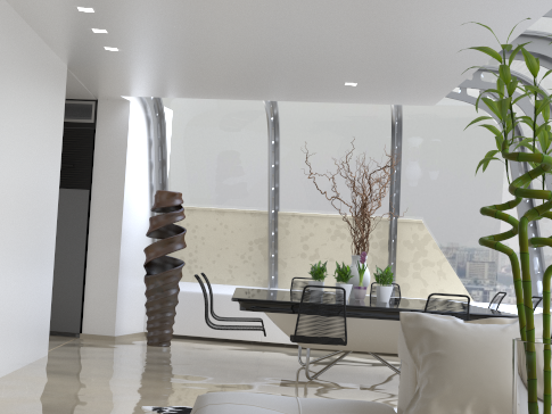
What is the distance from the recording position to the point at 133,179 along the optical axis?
12490 mm

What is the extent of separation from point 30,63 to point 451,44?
3.50 m

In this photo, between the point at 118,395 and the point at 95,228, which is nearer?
the point at 118,395

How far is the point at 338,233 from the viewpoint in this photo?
12869 mm

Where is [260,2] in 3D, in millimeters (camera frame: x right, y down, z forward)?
(-112, -1441, 7204)

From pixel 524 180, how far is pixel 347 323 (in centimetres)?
649

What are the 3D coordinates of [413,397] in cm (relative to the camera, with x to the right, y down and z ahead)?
(53, 73, 383)

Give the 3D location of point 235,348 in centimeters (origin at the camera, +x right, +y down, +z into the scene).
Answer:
(-49, 171, 1211)

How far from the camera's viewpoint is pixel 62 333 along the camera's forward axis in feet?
40.5

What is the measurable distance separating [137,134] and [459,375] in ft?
30.5

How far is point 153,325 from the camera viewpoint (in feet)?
38.5

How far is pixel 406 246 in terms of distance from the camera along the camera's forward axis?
500 inches

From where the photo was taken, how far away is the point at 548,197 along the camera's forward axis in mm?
2269

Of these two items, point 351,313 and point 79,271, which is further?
point 79,271

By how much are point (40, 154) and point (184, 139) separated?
13.4 feet

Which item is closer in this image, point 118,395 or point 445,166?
point 118,395

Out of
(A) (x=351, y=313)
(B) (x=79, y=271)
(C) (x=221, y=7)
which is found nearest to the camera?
(C) (x=221, y=7)

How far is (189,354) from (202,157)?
3070 mm

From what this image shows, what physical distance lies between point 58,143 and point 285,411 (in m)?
6.39

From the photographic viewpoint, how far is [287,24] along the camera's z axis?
7793mm

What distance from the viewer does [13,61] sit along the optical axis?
26.2 ft

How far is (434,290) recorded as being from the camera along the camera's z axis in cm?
1276

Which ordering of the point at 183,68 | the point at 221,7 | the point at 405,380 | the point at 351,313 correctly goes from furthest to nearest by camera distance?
the point at 183,68, the point at 351,313, the point at 221,7, the point at 405,380
